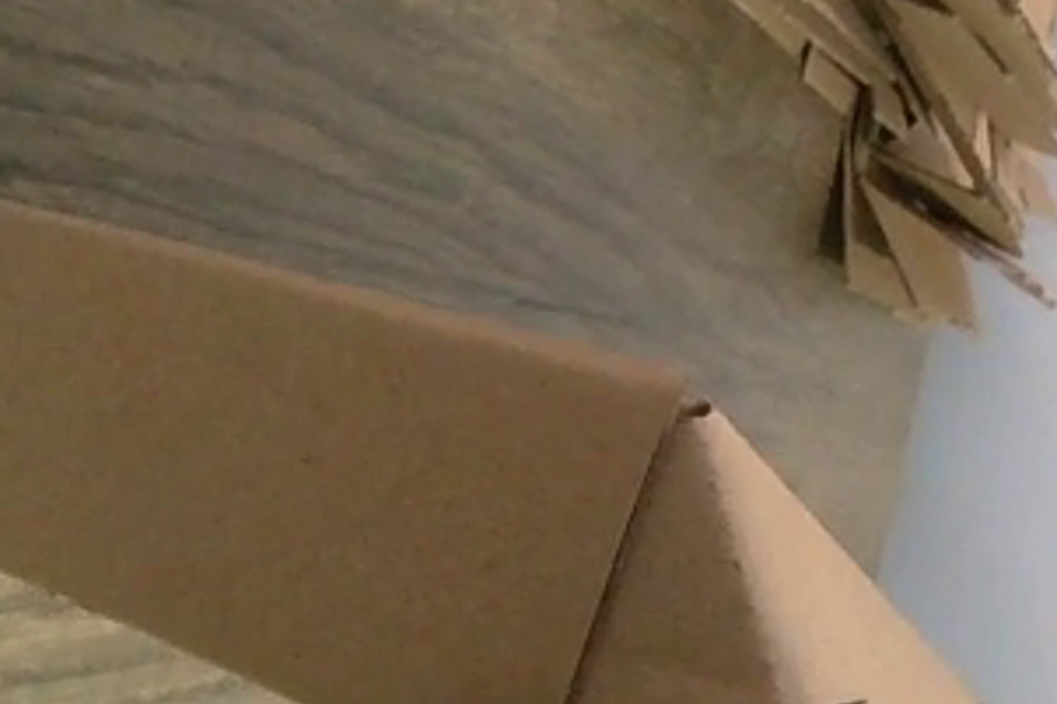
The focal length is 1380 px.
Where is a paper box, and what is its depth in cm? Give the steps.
Pixel: (393, 509)
Edge pixels: (232, 670), (380, 296)
Size in the image = √((380 - 232)² + (670 - 296)²) = 402 px
Real size ≈ 3.2 cm
Distance from the camera = focal length × real size / size in the image = 1380 × 3.2 / 402 = 11.0 cm
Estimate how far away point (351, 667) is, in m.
0.103
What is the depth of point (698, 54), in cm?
40.2
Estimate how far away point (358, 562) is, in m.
0.105
